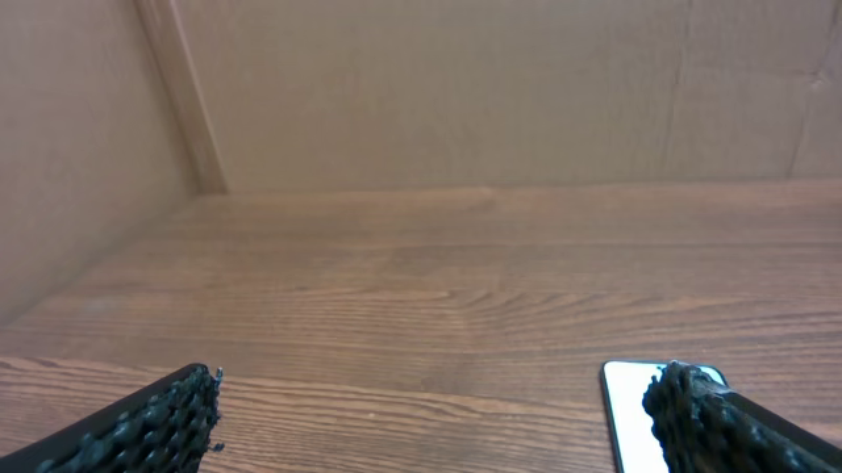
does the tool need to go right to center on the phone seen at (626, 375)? yes
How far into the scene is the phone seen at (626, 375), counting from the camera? 29.4 cm
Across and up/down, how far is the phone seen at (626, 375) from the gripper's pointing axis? right by 14.2 cm and down by 14.3 cm
